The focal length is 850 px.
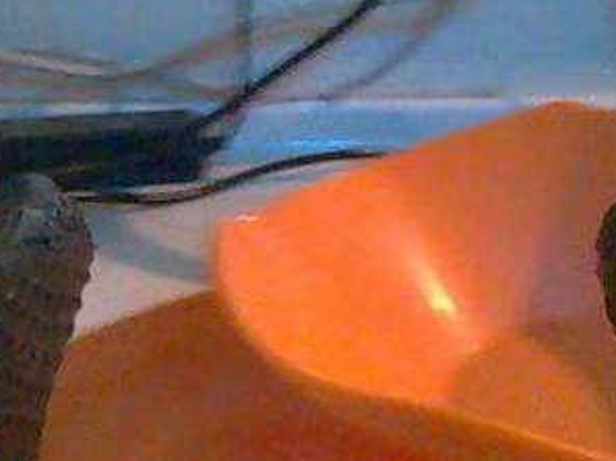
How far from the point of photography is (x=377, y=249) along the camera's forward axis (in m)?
0.288

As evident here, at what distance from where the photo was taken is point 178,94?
20.52 inches

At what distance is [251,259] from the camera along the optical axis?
0.238 m

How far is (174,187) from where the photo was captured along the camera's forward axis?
1.587ft

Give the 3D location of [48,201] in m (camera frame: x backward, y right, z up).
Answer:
(-0.092, -0.029, 0.003)

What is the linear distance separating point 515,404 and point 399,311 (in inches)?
1.85

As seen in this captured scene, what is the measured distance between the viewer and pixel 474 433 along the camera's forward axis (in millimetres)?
148

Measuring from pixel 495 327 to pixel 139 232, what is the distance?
204mm

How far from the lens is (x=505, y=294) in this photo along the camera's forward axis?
0.293m

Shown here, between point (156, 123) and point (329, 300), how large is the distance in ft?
0.869

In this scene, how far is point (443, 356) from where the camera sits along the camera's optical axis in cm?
26.8

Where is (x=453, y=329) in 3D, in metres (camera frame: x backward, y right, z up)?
(-0.280, 0.047, -0.033)

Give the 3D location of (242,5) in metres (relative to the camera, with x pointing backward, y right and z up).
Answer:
(-0.502, -0.040, 0.138)

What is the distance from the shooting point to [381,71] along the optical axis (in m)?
0.525

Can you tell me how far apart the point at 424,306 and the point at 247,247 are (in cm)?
7.3

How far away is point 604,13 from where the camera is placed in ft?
1.717
